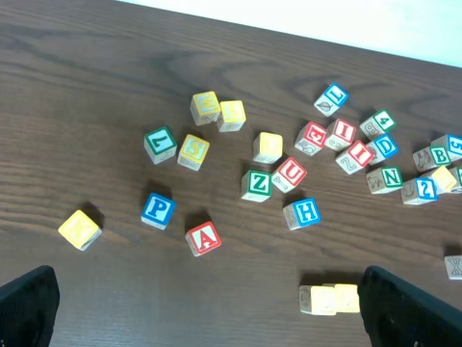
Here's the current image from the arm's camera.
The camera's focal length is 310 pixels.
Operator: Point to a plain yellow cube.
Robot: column 79, row 228
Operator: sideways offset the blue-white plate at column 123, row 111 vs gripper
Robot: not in frame
